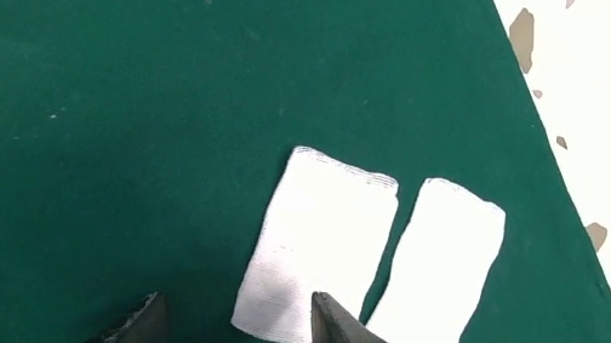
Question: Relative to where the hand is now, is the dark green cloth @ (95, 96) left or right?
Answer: Left.

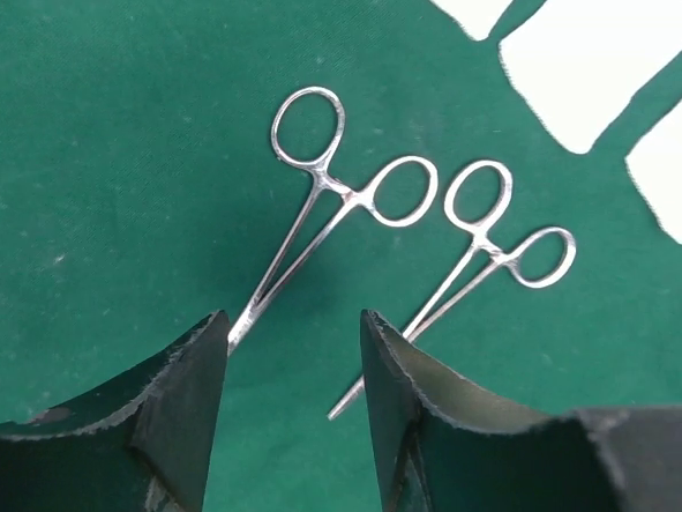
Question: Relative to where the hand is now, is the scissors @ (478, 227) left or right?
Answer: Right.

